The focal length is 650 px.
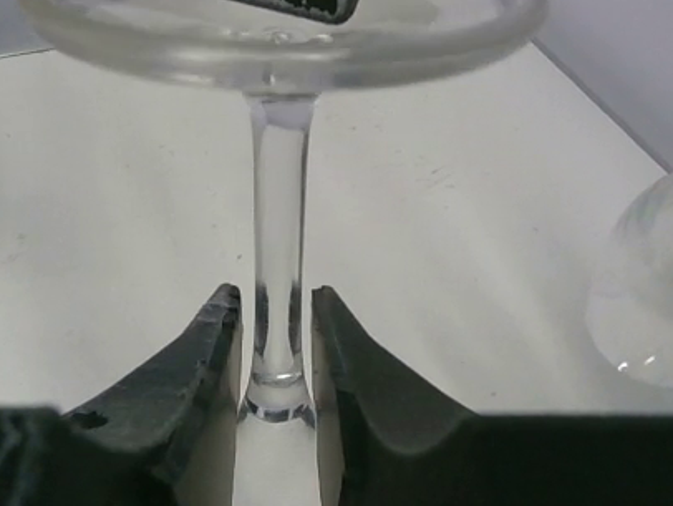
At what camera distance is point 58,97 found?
0.560m

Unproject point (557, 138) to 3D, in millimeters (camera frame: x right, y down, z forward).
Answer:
(218, -114, 652)

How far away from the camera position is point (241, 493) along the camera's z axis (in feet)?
1.283

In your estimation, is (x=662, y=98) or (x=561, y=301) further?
(x=662, y=98)

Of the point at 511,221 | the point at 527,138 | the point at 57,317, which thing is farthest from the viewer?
the point at 527,138

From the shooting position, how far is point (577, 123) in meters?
0.673

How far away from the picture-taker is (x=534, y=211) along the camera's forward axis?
58.4 centimetres

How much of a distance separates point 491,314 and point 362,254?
0.109 meters

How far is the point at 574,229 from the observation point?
57.8cm

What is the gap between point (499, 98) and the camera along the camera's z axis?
673 millimetres

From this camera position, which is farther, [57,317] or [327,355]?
[57,317]

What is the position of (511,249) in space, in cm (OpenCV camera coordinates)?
(14.5, -0.3, 55.1)

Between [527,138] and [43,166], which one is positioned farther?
[527,138]

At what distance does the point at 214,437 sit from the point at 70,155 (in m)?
0.500

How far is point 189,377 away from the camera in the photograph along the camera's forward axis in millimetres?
90

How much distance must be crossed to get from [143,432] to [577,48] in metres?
0.764

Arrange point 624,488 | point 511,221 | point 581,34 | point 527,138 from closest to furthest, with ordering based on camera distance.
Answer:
1. point 624,488
2. point 511,221
3. point 527,138
4. point 581,34

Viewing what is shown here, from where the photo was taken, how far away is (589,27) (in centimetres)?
71.1

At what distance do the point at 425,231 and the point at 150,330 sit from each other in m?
0.238

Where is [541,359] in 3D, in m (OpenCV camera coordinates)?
(0.150, 0.077, 0.490)

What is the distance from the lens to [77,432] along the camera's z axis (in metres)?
0.039

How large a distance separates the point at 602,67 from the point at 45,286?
605 mm

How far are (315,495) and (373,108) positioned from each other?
0.371m
